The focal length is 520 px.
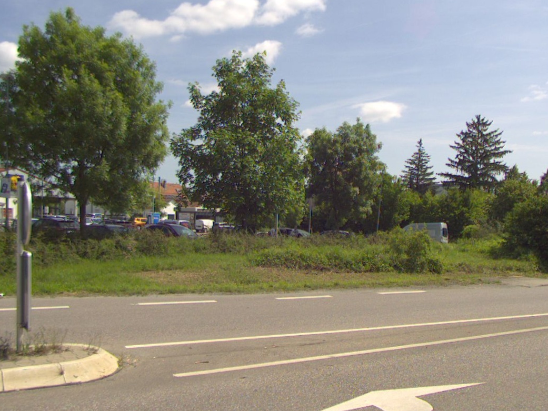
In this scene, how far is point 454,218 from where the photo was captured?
54.3m

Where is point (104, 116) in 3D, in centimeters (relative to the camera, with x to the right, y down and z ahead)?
(-547, -274, 1686)

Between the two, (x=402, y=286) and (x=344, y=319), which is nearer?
(x=344, y=319)

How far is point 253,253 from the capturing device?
1835 centimetres

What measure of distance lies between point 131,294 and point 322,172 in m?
23.1

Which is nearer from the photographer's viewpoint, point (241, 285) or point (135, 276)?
point (241, 285)

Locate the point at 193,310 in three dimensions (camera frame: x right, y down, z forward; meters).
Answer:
(-1.46, 1.83, 9.27)

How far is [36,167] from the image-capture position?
1659 centimetres

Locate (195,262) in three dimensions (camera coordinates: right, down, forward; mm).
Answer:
(-2567, 1809, 16789)

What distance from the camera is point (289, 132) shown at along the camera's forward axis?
24.1m

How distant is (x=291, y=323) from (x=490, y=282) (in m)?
9.53

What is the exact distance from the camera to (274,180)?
2472cm

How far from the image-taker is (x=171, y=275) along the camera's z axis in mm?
15291

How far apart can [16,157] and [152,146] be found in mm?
4580

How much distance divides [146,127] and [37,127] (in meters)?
3.34

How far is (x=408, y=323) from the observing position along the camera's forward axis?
27.6 feet

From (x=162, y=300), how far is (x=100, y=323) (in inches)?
99.4

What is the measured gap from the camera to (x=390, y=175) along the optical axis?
47.0m

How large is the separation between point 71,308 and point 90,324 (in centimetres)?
187

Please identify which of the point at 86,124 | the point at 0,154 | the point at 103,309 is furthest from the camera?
the point at 0,154

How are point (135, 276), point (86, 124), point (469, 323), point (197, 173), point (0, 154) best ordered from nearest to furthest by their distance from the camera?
point (469, 323) < point (135, 276) < point (86, 124) < point (0, 154) < point (197, 173)

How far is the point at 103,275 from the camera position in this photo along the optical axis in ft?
46.8

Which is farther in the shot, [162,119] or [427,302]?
[162,119]
